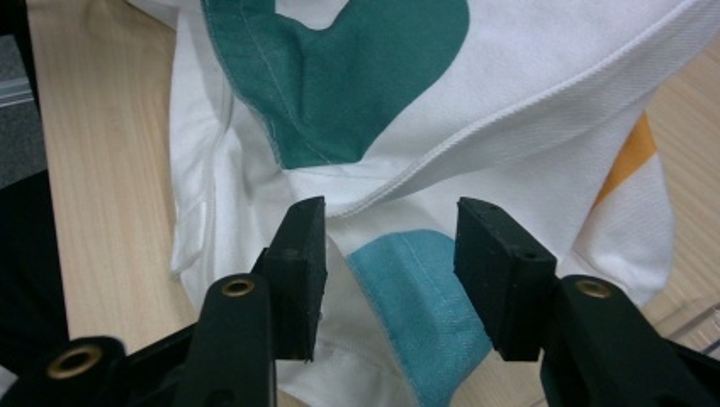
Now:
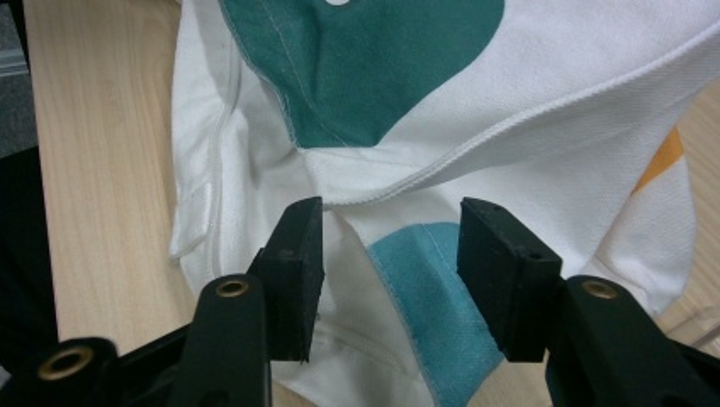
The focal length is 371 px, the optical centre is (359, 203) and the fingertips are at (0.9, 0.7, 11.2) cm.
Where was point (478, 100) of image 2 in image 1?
[447, 114]
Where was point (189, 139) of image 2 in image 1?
[186, 161]
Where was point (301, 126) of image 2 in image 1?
[287, 148]
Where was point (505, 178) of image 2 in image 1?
[478, 185]
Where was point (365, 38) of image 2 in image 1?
[343, 61]
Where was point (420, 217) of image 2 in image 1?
[397, 226]
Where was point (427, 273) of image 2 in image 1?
[403, 278]
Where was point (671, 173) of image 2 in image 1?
[645, 170]
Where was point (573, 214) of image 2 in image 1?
[546, 215]
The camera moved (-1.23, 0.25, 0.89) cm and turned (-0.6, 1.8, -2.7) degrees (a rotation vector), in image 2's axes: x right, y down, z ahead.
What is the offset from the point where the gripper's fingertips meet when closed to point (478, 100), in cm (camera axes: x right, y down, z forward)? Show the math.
In image 1: (447, 114)
Lens distortion: small
Without the rotation = (447, 114) rotated by (0.6, -1.8, 2.7) degrees = (439, 114)
Shift in x = 439 − 478 = -39 px
Pixels from centre = 439 − 359 = 80 px
Depth = (focal length × move right − pixels from centre × move ahead) / shift = (371 × (-1.23) − 80 × 0.89) / (-39) = (-456.33 − 71.2) / (-39) = -527.53 / (-39) = 13.5 cm
Right of the camera = (x − centre x) × depth / focal length = (478 − 359) × 13.5 / 371 = 4.3 cm
Down from the camera = (y − centre y) × depth / focal length = (100 − 203) × 13.5 / 371 = -3.7 cm
From the fingertips = (right, down, depth) − fingertips = (4.3, -3.7, 13.5) − (0.9, 0.7, 11.2) = (3.4, -4.4, 2.3) cm
Between the fingers? no
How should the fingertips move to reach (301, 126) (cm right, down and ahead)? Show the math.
In image 1: (287, 148)
Lens distortion: small
Without the rotation = (287, 148) rotated by (0.6, -1.8, 2.7) degrees = (277, 140)
Shift in x = 277 − 301 = -24 px
Pixels from centre = 277 − 359 = -82 px
Depth = (focal length × move right − pixels from centre × move ahead) / shift = (371 × (-1.23) − (-82) × 0.89) / (-24) = (-456.33 − (-72.98)) / (-24) = -383.35 / (-24) = 16.0 cm
Right of the camera = (x − centre x) × depth / focal length = (301 − 359) × 16.0 / 371 = -2.5 cm
Down from the camera = (y − centre y) × depth / focal length = (126 − 203) × 16.0 / 371 = -3.3 cm
From the fingertips = (right, down, depth) − fingertips = (-2.5, -3.3, 16.0) − (0.9, 0.7, 11.2) = (-3.4, -4.0, 4.8) cm
Between the fingers? no
